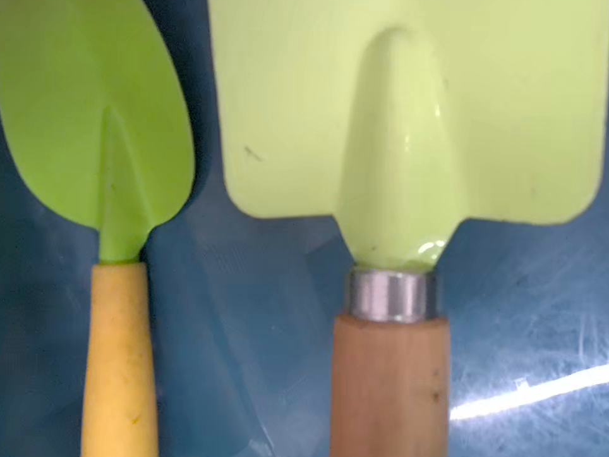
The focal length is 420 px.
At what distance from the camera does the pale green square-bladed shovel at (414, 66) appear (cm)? It's about 7.4 centimetres away.
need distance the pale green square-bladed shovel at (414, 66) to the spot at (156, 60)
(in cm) Close to 10.1 centimetres.
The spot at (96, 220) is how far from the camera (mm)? 172 millimetres.
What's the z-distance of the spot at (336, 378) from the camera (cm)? Looks like 7.9 centimetres.
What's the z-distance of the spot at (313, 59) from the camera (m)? That's 0.082 metres.
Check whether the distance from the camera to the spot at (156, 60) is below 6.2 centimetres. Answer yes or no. no
